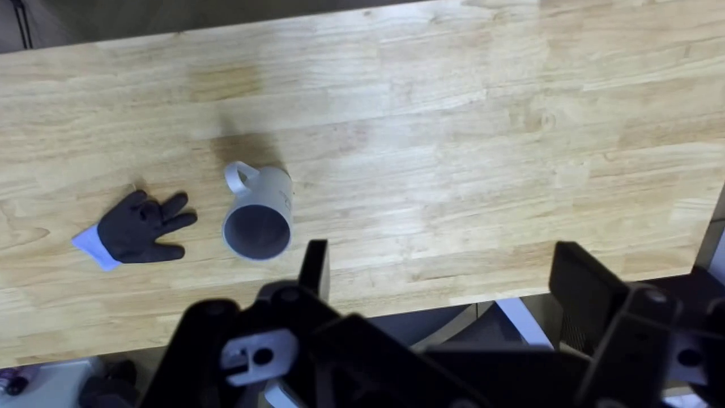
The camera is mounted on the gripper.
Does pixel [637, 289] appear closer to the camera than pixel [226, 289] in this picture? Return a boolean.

true

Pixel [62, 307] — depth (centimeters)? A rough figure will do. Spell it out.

seventy centimetres

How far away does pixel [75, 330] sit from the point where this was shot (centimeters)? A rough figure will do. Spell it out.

seventy-two centimetres

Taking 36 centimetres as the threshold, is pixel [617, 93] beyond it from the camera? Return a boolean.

true

